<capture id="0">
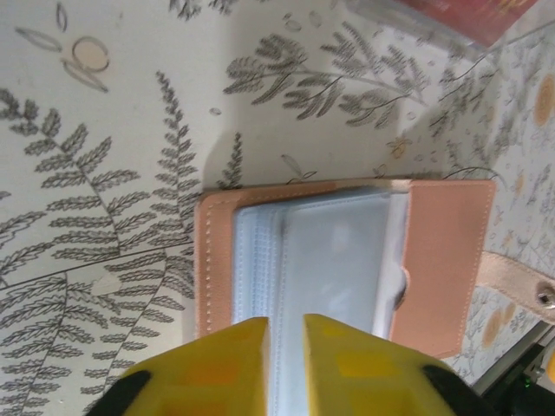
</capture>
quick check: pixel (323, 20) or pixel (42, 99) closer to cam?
Pixel (42, 99).

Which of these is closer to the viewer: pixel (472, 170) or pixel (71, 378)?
Pixel (71, 378).

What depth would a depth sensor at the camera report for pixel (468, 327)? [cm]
27.3 cm.

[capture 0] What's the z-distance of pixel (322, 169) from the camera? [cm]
13.2 cm.

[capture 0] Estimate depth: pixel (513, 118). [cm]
23.4 cm.

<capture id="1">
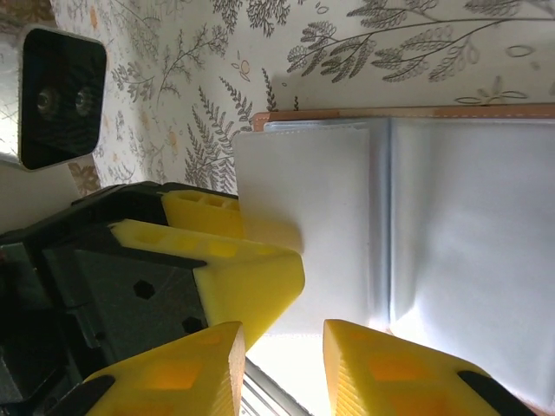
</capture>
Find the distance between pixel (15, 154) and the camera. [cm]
9.7 cm.

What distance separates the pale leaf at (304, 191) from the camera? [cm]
13.1 cm.

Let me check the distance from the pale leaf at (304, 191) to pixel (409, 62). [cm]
6.0 cm.

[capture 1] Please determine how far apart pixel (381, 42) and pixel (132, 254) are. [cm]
11.4 cm.

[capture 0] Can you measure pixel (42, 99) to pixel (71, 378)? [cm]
7.3 cm.

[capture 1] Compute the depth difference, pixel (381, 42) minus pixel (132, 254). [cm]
3.1 cm.

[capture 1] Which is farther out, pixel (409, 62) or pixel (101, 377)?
Pixel (409, 62).

